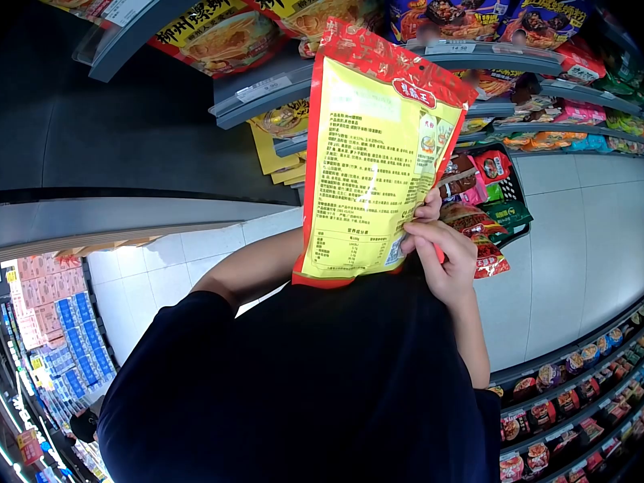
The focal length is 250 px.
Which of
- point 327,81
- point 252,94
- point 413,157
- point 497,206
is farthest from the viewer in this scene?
point 497,206

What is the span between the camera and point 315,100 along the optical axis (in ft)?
0.58

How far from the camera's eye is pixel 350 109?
0.579 feet

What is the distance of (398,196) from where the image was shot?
225mm

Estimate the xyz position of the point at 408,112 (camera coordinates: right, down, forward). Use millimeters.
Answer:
(78, -116, 191)

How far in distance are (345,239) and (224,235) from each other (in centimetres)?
155.5

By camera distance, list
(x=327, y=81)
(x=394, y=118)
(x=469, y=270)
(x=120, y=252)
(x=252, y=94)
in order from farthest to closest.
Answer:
(x=120, y=252) > (x=252, y=94) > (x=469, y=270) > (x=394, y=118) > (x=327, y=81)

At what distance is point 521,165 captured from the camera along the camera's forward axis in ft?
3.61

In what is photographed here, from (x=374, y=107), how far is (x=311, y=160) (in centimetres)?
7.1

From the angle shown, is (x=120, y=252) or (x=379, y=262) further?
(x=120, y=252)

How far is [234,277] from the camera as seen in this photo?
31.6cm

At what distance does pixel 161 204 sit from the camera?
137.9 cm

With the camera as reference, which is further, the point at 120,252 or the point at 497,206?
the point at 120,252

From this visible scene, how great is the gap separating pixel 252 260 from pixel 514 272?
1.52 meters

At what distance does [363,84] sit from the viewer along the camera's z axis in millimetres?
174

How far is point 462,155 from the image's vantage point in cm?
66.3

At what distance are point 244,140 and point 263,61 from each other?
49.5 cm

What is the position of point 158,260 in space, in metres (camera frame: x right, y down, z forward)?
(-1.431, 0.156, 1.817)

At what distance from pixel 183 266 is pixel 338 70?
194.9 centimetres

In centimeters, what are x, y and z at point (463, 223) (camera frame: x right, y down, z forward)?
(42.0, -5.7, 65.0)

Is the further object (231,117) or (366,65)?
(231,117)

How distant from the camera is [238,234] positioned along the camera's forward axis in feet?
5.17

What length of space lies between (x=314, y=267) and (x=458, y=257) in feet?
0.51
